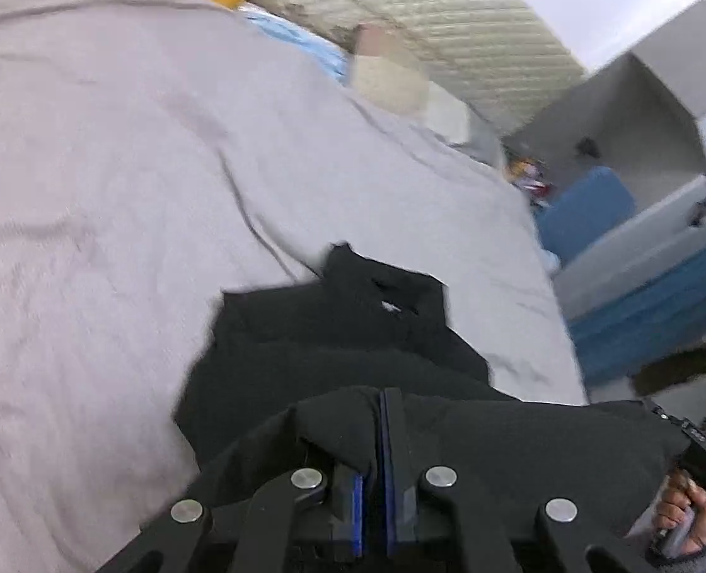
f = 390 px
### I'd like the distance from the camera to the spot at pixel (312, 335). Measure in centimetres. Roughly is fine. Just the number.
44

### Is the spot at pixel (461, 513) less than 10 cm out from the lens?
yep

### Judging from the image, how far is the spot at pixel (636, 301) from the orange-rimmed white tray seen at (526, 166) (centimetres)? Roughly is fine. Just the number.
not in frame

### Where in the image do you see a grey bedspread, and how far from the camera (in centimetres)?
(64, 175), 38 cm

